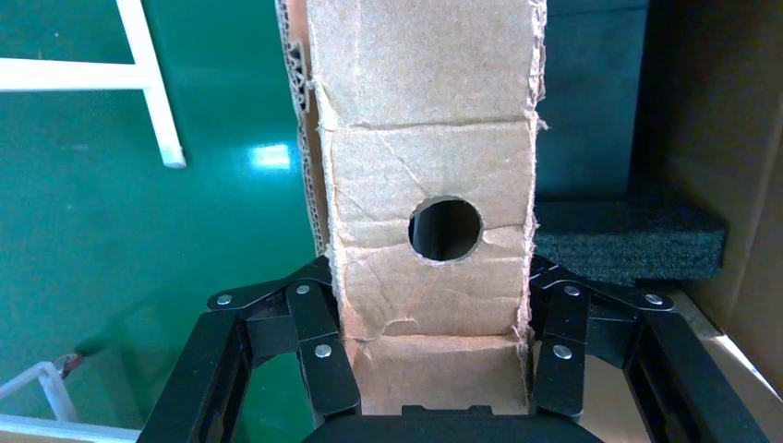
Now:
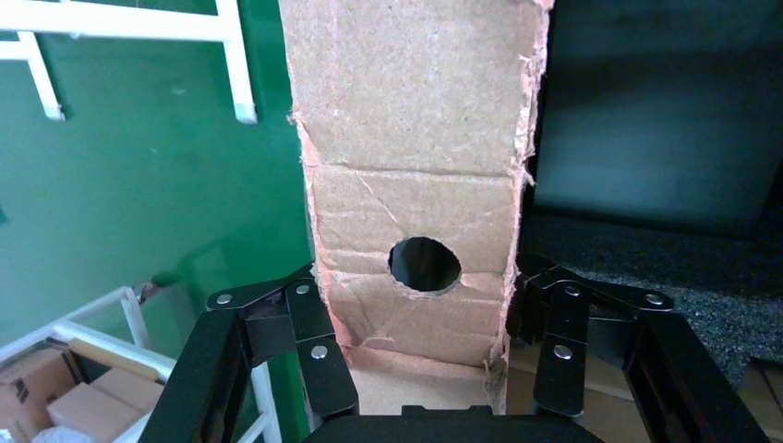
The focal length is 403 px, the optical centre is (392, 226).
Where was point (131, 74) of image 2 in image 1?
[35, 129]
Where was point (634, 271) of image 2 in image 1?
[546, 230]
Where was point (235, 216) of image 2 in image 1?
[169, 265]
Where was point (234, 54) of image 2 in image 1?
[155, 100]
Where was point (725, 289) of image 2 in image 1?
[609, 231]
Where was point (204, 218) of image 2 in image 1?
[133, 272]
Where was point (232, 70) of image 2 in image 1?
[153, 116]
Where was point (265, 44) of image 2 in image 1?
[186, 89]
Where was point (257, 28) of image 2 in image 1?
[176, 73]
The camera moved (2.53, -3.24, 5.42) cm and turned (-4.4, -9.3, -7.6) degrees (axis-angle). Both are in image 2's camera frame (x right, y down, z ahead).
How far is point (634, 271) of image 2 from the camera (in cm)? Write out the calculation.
In image 1: (546, 230)
Lens distortion: small
Corrected for the turn = (546, 230) rotated by (4.4, 9.3, 7.6) degrees = (627, 225)
Parallax in y = 225 - 271 = -46 px
Pixels from centre = 225 - 226 = -1 px
Depth = (focal length · move down - pixels from centre · move ahead) / parallax = (403 · (-3.24) - (-1) · 5.42) / (-46) = (-1305.72 - (-5.42)) / (-46) = -1300.3 / (-46) = 28.3 cm
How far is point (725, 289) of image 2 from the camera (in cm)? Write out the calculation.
In image 1: (609, 231)
Lens distortion: small
Corrected for the turn = (609, 231) rotated by (4.4, 9.3, 7.6) degrees = (701, 235)
Parallax in y = 235 - 289 = -54 px
Pixels from centre = 235 - 226 = 9 px
Depth = (focal length · move down - pixels from centre · move ahead) / parallax = (403 · (-3.24) - 9 · 5.42) / (-54) = (-1305.72 - 48.78) / (-54) = -1354.5 / (-54) = 25.1 cm
